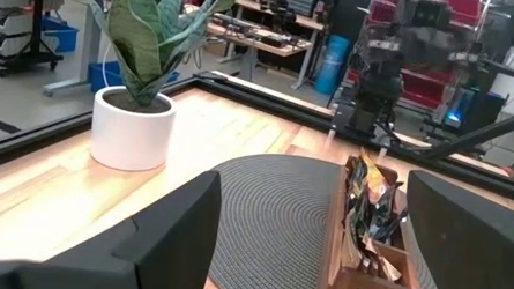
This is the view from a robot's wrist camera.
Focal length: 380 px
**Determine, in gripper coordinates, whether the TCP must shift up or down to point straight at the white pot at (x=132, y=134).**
down

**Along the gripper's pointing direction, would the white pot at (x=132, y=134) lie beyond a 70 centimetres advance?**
no

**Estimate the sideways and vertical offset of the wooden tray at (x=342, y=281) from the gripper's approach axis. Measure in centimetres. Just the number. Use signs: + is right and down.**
3.5, 15.2

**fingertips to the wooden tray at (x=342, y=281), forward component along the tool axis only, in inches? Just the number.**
5.0

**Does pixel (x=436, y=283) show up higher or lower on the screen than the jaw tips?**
lower

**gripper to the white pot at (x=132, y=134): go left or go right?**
left

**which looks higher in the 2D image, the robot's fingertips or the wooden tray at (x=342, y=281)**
the robot's fingertips

